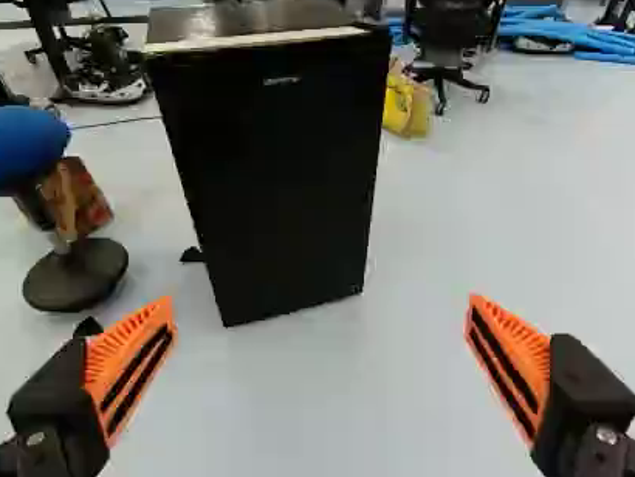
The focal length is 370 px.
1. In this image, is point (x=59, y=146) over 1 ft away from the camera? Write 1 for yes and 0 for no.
1
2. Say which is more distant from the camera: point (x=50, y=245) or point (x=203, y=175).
Of point (x=50, y=245) and point (x=203, y=175), the more distant from the viewpoint is point (x=50, y=245).
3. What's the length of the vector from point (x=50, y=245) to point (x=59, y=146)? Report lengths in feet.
The actual distance between point (x=50, y=245) and point (x=59, y=146) is close to 2.2 ft.
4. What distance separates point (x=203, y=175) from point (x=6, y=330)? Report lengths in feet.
The vector from point (x=203, y=175) to point (x=6, y=330) has a length of 2.9 ft.
